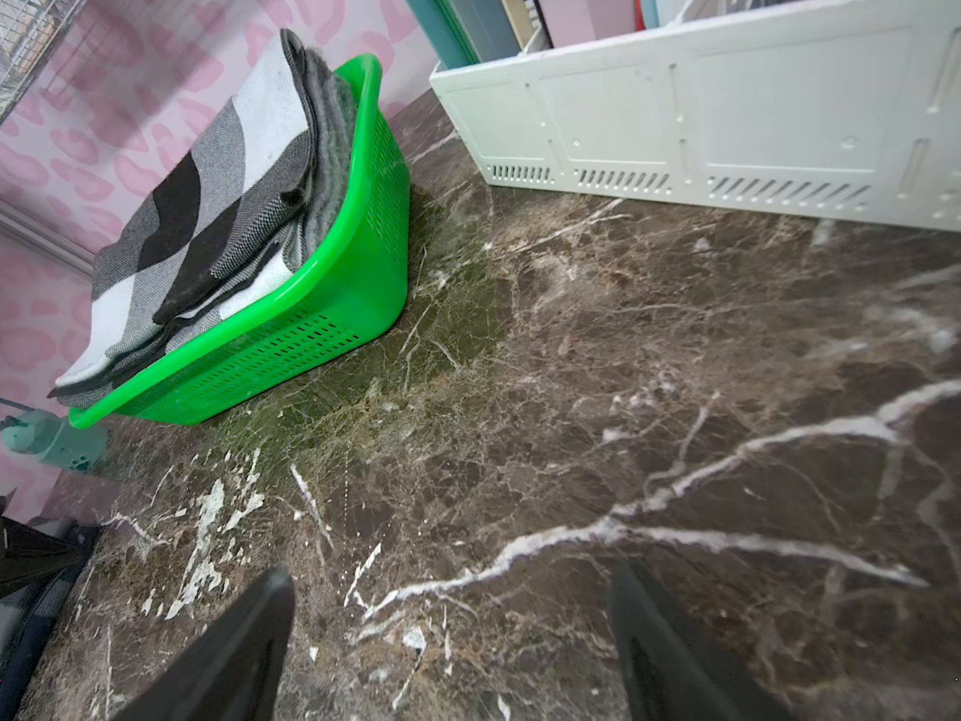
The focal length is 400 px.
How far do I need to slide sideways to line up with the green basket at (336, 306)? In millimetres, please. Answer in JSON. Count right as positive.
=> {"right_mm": -76}
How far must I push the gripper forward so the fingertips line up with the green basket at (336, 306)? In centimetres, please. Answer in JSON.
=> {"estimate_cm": 19.8}
